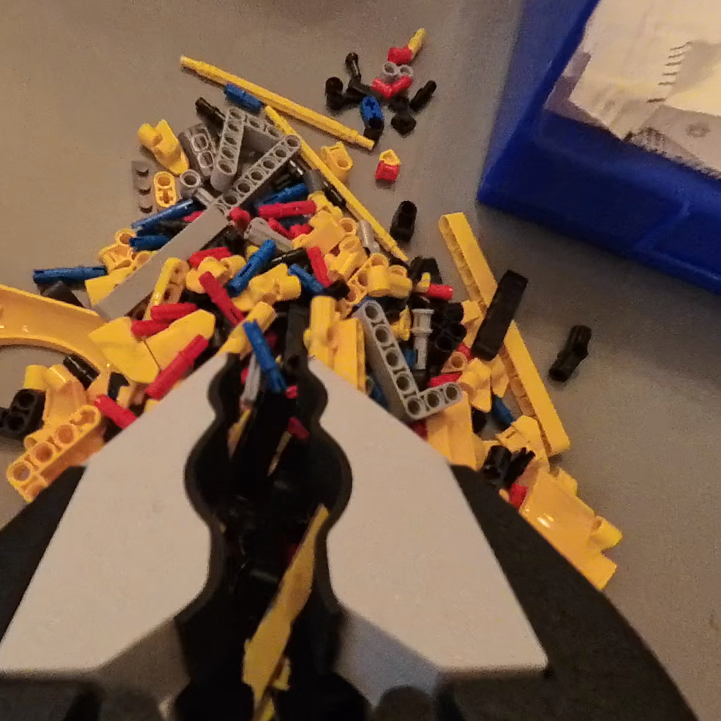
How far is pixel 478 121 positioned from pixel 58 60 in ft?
0.596

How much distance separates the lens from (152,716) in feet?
0.167

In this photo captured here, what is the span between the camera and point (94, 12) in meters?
0.226

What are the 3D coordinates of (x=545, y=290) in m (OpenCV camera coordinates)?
(0.072, -0.026, 0.240)

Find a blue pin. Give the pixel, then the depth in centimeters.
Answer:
[264, 358], 15.5 centimeters

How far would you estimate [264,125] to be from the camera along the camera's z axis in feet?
0.716

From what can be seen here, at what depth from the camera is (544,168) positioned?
0.204 meters

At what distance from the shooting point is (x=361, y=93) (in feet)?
0.807

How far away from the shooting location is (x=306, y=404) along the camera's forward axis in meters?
0.127

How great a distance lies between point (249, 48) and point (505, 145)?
0.402 ft

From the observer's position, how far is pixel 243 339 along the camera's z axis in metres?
0.160

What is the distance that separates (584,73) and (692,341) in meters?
0.124

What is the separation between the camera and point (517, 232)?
0.814 ft

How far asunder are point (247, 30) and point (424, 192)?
4.21 inches

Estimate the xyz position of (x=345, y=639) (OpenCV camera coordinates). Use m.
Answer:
(-0.002, 0.037, 0.067)
